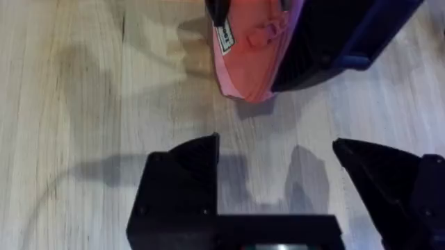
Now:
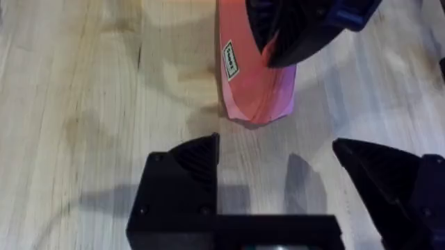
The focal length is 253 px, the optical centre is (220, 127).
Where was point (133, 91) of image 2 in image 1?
[119, 65]
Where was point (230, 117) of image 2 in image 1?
[224, 93]
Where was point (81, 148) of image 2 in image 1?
[65, 129]
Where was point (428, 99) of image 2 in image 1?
[430, 72]
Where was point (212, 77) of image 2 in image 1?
[204, 49]
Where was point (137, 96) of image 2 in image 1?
[123, 71]
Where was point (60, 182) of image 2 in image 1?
[44, 165]
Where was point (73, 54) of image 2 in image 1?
[49, 24]
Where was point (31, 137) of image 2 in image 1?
[9, 117]
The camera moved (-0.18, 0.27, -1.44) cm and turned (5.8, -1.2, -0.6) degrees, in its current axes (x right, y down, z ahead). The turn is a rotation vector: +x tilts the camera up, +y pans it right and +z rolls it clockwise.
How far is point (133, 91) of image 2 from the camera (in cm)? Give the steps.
Match in image 1: (119, 65)
Lens distortion: small
With the camera's turn undone = (119, 65) rotated by (-5.8, 1.2, 0.6) degrees = (127, 91)
Disparity in x = 127 - 133 = -6 px, too small to triangulate
Depth by eye ≈ 28.3 cm
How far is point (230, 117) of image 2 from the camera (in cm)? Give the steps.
Match in image 1: (224, 93)
Lens distortion: small
With the camera's turn undone = (224, 93) rotated by (-5.8, 1.2, 0.6) degrees = (229, 119)
Disparity in y = 119 - 117 = 2 px, too small to triangulate
Depth by eye ≈ 28.4 cm
